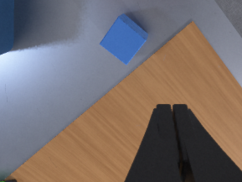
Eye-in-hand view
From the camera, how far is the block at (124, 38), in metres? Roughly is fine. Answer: 0.18 m
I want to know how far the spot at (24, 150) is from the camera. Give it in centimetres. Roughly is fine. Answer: 28 cm
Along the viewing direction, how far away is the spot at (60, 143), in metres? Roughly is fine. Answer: 0.27 m
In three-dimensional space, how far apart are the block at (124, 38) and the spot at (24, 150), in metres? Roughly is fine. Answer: 0.20 m
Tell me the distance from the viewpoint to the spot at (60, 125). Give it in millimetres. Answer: 258 mm
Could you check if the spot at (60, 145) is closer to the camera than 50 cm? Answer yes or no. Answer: yes
